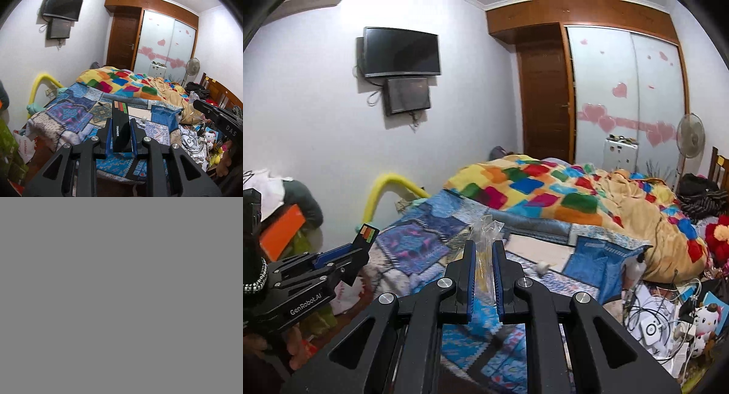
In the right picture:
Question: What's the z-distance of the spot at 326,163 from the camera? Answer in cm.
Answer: 86.2cm

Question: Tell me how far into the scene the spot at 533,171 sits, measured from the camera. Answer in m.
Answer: 1.057m

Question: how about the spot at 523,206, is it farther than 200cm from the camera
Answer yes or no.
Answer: no

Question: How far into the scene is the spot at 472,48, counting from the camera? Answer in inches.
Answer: 64.7in

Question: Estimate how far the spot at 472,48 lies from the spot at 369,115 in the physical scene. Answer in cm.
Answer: 148.0cm

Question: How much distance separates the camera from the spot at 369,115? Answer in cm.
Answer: 103.1cm

